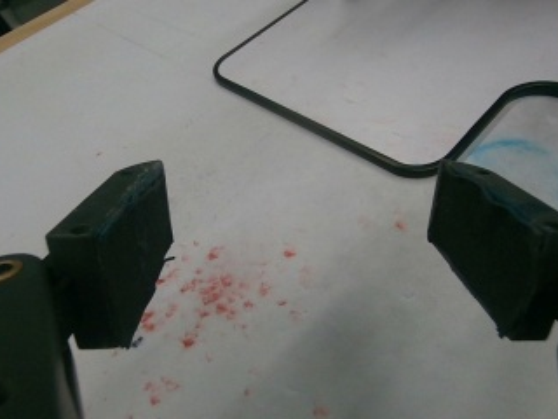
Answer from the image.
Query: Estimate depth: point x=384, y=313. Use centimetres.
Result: approx. 13.2 centimeters
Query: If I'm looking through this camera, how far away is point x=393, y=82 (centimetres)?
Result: approx. 19.8 centimeters
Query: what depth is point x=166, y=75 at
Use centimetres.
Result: approx. 25.3 centimeters
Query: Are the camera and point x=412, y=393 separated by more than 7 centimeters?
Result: yes
